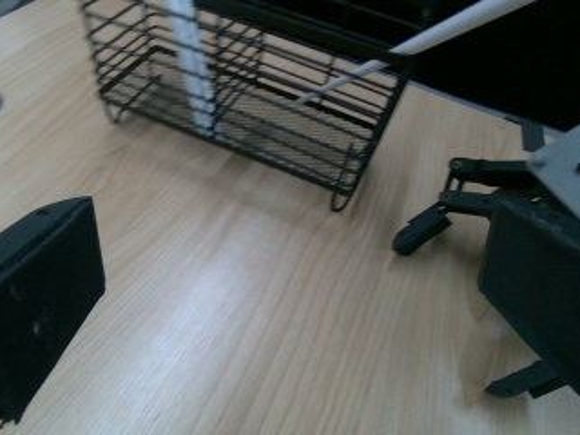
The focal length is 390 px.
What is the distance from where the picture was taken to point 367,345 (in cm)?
23.8

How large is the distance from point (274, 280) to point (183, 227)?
72 millimetres

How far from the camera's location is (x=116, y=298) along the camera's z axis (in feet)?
0.75

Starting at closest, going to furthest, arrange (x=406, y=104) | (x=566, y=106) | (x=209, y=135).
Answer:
1. (x=209, y=135)
2. (x=406, y=104)
3. (x=566, y=106)

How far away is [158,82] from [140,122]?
0.159ft

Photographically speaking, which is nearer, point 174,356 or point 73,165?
point 174,356

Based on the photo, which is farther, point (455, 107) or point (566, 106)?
point (566, 106)

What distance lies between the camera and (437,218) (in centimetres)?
25.6

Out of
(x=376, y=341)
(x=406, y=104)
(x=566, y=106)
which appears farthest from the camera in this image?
(x=566, y=106)

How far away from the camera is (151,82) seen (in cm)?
34.0

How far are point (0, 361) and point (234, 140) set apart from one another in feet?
0.82

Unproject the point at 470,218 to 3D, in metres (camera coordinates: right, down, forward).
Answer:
(0.139, 0.001, 0.313)

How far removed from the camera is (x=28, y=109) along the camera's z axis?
308 millimetres

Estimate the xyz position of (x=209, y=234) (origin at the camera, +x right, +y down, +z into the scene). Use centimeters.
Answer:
(-5.5, 1.2, 26.5)

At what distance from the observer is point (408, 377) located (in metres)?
0.23

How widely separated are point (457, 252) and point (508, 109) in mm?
1051

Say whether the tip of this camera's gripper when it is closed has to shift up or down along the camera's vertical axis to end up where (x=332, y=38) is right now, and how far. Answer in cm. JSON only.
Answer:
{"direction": "up", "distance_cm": 8.3}

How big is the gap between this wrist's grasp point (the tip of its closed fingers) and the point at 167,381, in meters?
0.15

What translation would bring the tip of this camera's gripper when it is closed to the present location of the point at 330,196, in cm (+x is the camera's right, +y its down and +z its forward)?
(3.3, -1.1, 19.7)

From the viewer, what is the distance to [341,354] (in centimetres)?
23.2

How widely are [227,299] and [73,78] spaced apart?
256 mm

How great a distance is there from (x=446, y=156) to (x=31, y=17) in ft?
1.42

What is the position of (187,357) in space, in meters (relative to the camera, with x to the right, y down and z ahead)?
(-0.057, 0.078, 0.215)

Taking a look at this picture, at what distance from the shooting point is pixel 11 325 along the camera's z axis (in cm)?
5.8

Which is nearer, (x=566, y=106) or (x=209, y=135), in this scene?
(x=209, y=135)

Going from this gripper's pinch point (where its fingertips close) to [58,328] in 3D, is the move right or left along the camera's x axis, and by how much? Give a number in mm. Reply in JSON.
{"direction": "left", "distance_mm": 41}

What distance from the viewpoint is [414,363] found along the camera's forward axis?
0.775 ft
